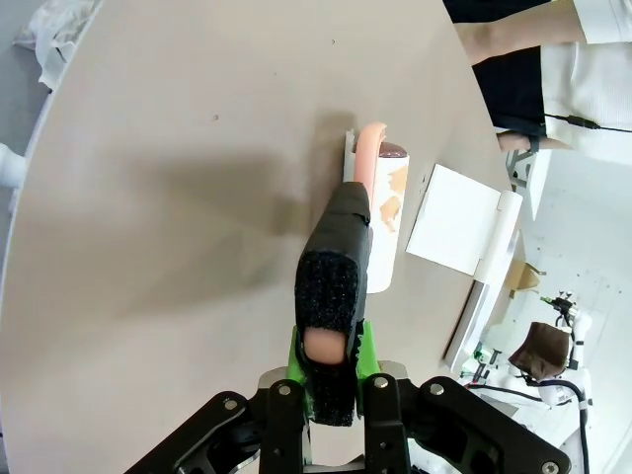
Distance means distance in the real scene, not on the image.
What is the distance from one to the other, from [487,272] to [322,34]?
0.977 ft

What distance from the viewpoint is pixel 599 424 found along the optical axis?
8.962ft

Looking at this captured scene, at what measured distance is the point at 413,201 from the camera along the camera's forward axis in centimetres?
35.6

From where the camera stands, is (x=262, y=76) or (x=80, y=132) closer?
(x=80, y=132)

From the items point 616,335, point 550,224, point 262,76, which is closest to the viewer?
point 262,76

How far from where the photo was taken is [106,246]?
0.139 meters

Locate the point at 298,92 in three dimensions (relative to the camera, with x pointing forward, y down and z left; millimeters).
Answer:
(193, -95, 14)

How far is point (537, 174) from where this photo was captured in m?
1.280

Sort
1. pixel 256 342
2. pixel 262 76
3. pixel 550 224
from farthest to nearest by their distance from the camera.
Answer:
pixel 550 224 → pixel 256 342 → pixel 262 76

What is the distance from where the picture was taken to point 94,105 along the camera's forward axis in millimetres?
113

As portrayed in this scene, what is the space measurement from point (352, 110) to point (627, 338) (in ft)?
13.864

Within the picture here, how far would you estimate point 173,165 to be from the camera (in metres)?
0.152

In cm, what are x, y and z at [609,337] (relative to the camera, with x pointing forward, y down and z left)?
(290.3, 88.2, -310.1)

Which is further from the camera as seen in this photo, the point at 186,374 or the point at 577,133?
the point at 577,133

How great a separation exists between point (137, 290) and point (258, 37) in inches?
5.60

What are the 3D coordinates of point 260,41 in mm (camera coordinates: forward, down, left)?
(161, -111, 33)

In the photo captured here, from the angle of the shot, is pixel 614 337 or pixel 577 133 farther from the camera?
pixel 614 337

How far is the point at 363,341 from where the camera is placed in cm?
13.0

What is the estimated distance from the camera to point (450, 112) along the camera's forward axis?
362mm

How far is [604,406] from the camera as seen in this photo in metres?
2.752

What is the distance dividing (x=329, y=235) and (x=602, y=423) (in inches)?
173.64

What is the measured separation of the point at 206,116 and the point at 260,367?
0.180 meters

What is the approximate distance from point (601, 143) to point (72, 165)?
0.781 meters
